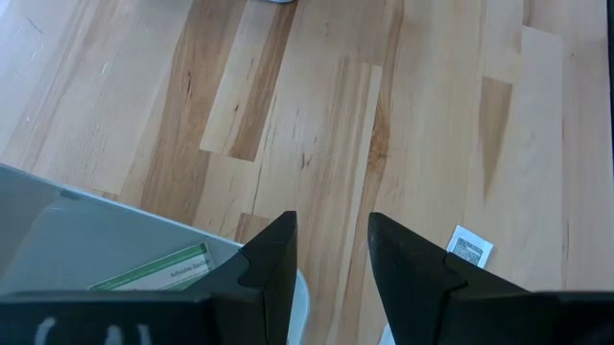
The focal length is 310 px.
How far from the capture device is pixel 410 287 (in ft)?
0.246

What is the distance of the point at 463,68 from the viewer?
0.936ft

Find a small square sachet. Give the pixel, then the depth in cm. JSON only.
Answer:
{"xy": [469, 248], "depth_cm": 24.5}

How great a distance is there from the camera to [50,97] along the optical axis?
0.768 ft

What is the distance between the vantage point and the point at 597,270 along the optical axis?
10.05 inches

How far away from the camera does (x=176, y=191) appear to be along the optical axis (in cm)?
23.0

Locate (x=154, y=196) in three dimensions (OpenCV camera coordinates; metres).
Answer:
(-0.113, 0.016, 0.227)

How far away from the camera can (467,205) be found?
255 mm

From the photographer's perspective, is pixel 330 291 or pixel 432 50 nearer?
pixel 330 291

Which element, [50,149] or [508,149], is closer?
[50,149]

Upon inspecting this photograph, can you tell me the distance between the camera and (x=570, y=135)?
0.283m

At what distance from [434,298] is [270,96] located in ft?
0.721

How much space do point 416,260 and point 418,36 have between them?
0.894ft

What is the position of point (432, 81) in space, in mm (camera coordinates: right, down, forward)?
(110, -84, 278)

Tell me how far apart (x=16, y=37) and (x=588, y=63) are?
0.509 m

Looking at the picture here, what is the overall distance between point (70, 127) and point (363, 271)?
0.245 metres

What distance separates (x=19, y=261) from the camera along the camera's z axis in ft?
0.669

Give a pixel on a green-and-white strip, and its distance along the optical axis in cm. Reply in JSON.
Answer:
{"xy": [154, 271], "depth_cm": 21.1}
